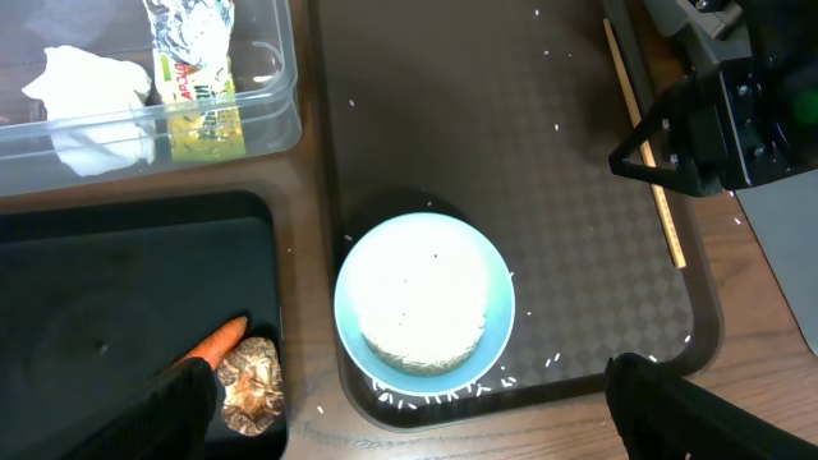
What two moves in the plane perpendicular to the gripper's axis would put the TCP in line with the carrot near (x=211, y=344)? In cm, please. left 13.6cm, down 12.1cm
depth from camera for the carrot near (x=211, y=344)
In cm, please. about 28.1cm
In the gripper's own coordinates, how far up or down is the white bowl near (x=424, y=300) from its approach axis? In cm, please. down 11.1cm
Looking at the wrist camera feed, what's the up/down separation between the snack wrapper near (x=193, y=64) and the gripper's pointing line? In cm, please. up 4.9cm
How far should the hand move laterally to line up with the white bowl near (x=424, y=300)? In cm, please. right 1.0cm
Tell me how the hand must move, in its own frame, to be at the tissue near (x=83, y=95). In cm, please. left 25.1cm, up 2.7cm, forward 25.6cm
